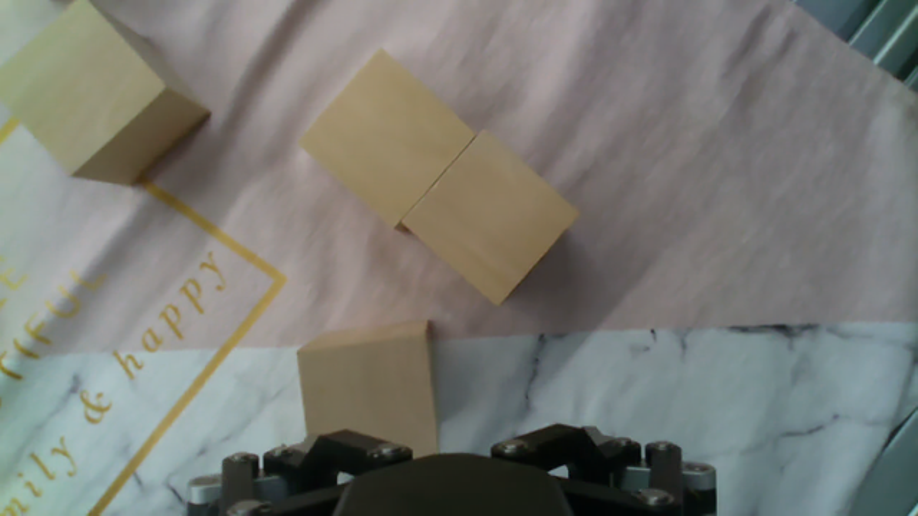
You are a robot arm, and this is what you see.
1. From this vantage point, how far off is the top block near <387, 136>, in cm? Digits only.
29.9
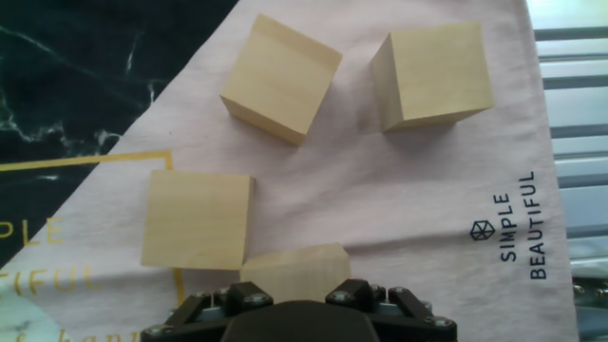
2. From this vantage point, how far off is the block near <286, 66>, in cm? Digits only.
27.0
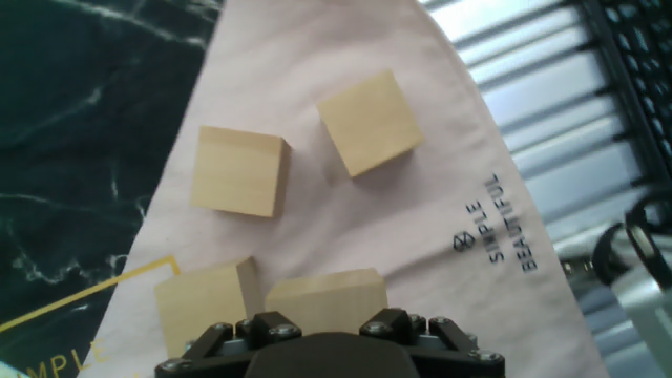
3. From this vantage point, how far off is the block near <368, 114>, in cm? Digits only.
34.0
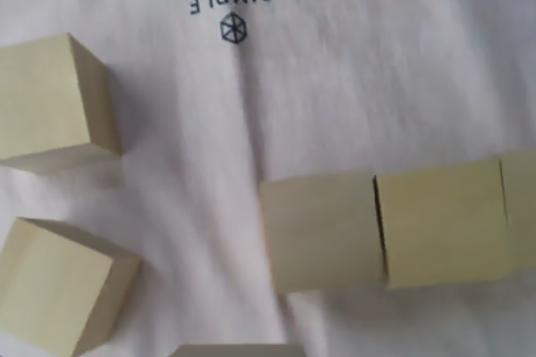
4. From this vantage point, how far off is the light-tan wooden cube near <317, 207>, in cm? Digits only.
32.1
